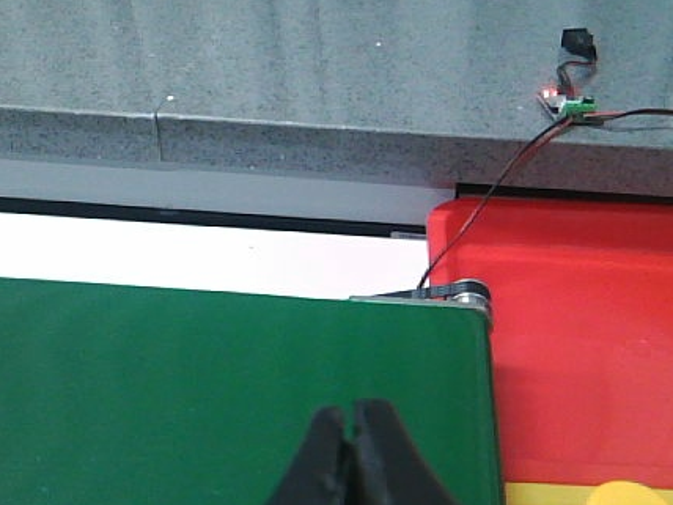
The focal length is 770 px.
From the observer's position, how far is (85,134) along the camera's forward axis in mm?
565

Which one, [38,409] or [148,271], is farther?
[148,271]

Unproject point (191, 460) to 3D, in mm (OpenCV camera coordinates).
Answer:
(-64, 91, 341)

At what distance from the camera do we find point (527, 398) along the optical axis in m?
0.463

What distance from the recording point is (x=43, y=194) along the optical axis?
0.621 m

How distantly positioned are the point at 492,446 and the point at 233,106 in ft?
1.068

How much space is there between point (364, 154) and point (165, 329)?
0.212m

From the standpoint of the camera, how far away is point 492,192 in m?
0.573

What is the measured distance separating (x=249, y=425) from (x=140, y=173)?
300mm

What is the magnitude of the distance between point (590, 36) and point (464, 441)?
439 mm

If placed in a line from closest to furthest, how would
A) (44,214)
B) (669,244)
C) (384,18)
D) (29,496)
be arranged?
(29,496) < (669,244) < (44,214) < (384,18)

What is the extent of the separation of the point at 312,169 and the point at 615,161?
0.212 metres

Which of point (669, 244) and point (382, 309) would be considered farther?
point (669, 244)

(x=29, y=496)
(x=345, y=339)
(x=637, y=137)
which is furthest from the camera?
(x=637, y=137)

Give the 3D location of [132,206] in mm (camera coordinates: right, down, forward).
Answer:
(-163, -36, 621)

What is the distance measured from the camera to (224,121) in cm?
54.9

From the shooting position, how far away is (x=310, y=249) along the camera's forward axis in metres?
0.588

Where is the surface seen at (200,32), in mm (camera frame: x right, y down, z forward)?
(-120, -195, 688)

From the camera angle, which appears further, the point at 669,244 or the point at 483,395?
the point at 669,244

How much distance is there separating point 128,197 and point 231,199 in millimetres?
83

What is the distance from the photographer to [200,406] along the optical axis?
366mm

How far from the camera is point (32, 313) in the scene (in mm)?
417

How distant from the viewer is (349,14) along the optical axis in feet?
2.403
